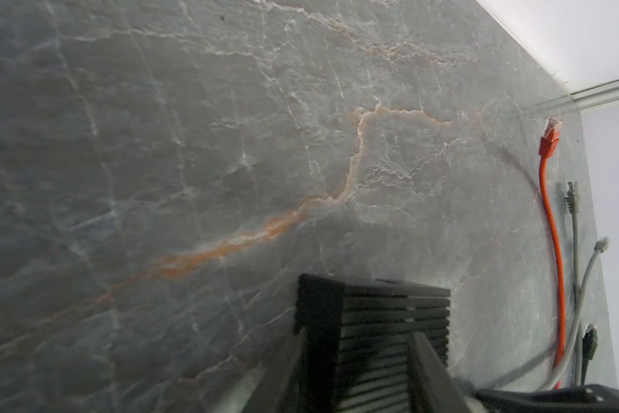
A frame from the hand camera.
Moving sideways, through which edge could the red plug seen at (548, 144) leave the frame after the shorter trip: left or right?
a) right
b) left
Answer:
a
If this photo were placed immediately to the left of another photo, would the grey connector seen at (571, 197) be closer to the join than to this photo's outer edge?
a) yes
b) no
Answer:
a
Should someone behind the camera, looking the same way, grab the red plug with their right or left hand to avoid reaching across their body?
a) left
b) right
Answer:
b
